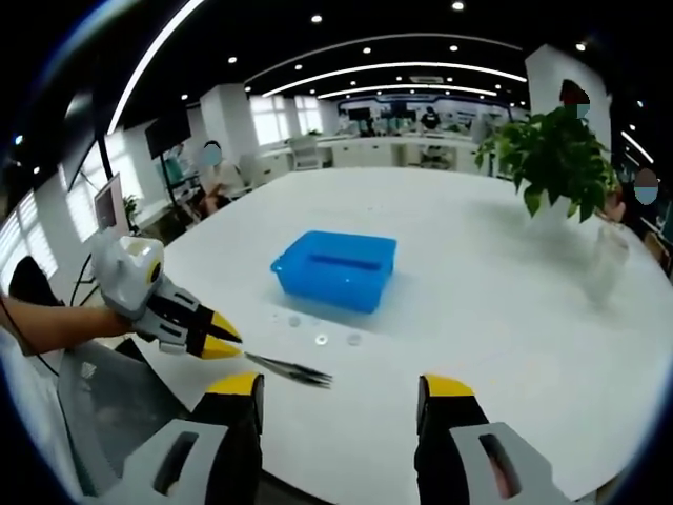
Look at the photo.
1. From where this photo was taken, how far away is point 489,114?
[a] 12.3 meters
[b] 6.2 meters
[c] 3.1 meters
[c]
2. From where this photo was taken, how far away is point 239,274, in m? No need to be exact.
0.4 meters
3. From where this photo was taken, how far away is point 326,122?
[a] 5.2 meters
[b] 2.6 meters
[a]
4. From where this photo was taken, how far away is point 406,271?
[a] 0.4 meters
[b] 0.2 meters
[a]
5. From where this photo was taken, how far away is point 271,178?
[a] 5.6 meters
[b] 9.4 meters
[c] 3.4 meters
[c]
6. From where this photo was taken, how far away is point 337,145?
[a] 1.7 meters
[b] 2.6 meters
[b]
